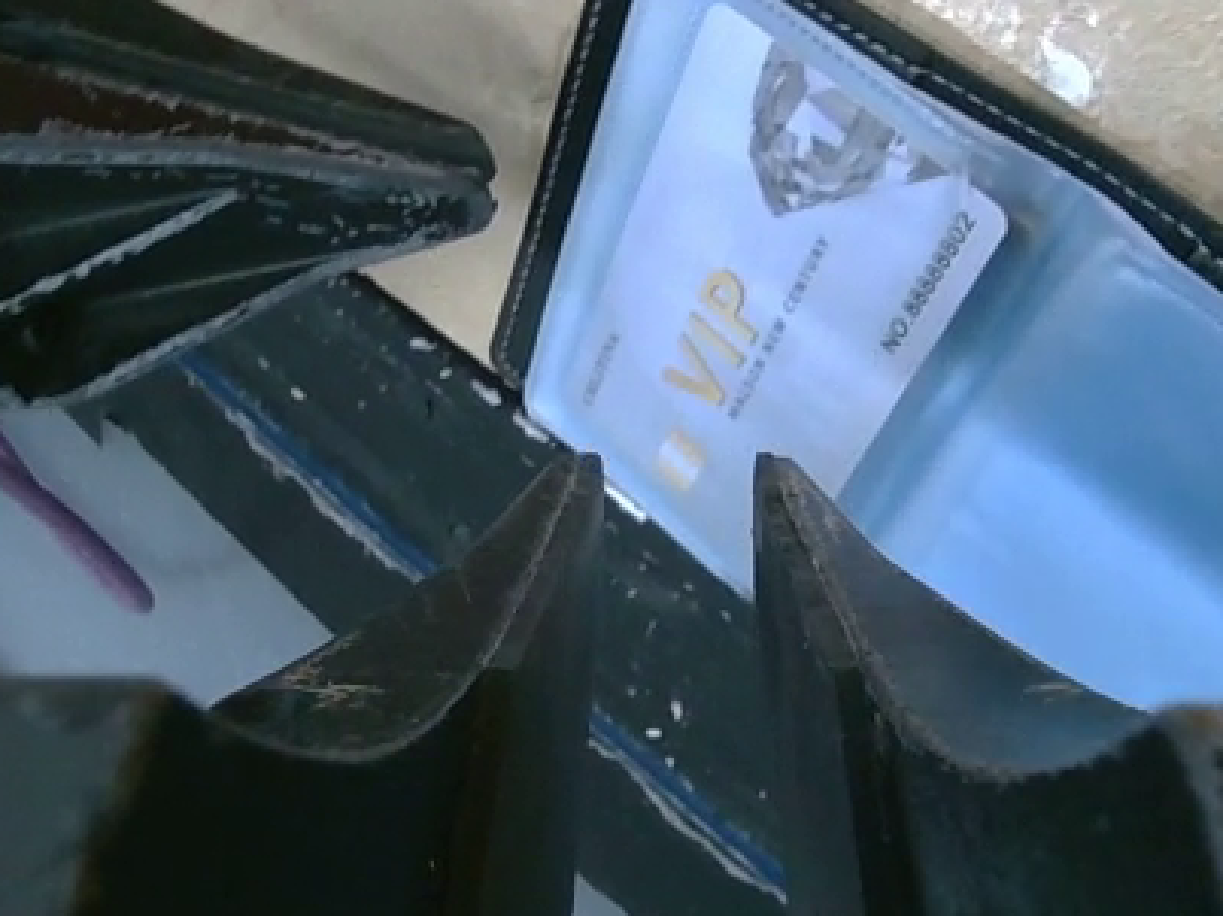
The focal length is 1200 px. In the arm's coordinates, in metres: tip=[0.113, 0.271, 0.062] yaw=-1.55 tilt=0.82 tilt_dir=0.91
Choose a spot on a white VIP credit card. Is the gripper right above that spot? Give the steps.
White VIP credit card: pixel (802, 244)
Spot straight below the gripper: (843, 383)
Gap right in the picture ≈ -0.009 m
Gap up in the picture ≈ 0.021 m
Picture right, in the arm's axes = (cos(yaw), sin(yaw)) = (cos(-1.55), sin(-1.55)) = (0.021, -1.000)
Picture up, in the arm's axes = (-sin(yaw), cos(yaw)) = (1.000, 0.021)
Move = gap right · picture right + gap up · picture up = -0.009 · (0.021, -1.000) + 0.021 · (1.000, 0.021) = (0.021, 0.009) m
Goal = tip + move = (0.113, 0.271) + (0.021, 0.009) = (0.134, 0.280) m
Length of the move = √(0.021² + 0.009²) = 0.023 m
Lined up (within 0.02 m)? 0.023 ≥ 0.02, so no
